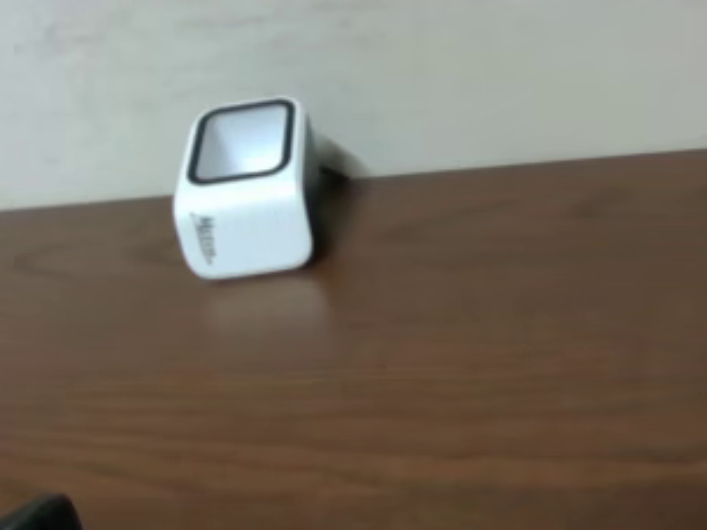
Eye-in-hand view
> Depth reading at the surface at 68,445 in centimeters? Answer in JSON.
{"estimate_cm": 41.3}
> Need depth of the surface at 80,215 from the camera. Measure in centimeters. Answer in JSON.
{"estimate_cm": 69.7}
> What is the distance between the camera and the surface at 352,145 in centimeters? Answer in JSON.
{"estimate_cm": 63.1}
